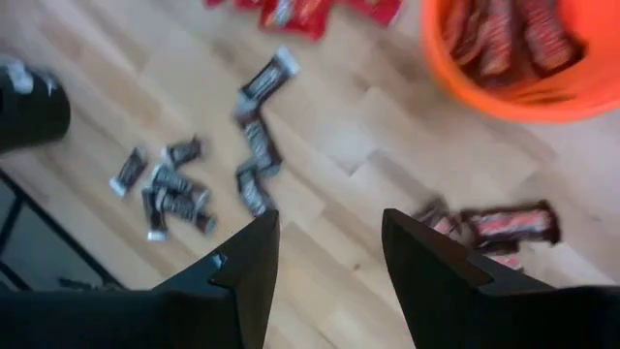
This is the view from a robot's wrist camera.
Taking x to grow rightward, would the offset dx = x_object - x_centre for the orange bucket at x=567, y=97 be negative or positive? Positive
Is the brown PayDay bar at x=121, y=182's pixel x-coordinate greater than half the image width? No
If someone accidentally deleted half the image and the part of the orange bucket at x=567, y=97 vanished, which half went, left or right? Right
